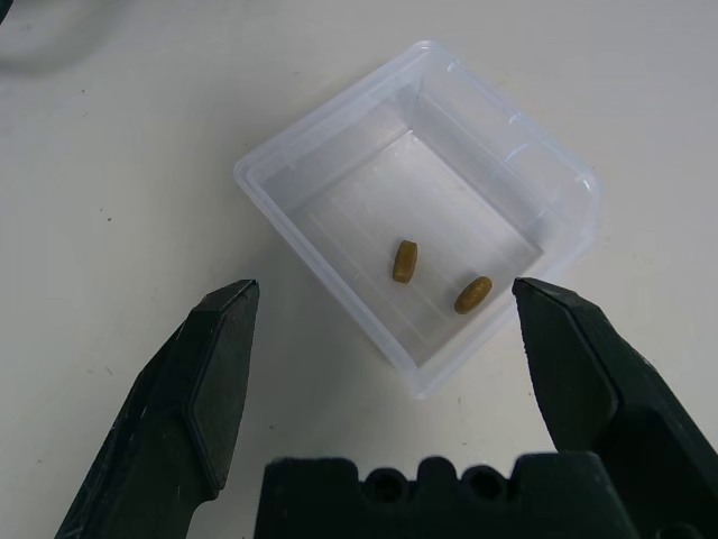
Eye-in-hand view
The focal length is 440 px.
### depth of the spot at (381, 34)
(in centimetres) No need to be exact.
approximately 25 cm

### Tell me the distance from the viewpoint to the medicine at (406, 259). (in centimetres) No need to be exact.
approximately 19 cm

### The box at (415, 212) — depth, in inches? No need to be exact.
approximately 8 in

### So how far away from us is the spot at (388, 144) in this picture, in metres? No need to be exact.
approximately 0.22 m

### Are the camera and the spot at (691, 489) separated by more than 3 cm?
yes

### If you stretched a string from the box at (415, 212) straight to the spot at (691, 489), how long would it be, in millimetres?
approximately 155 mm

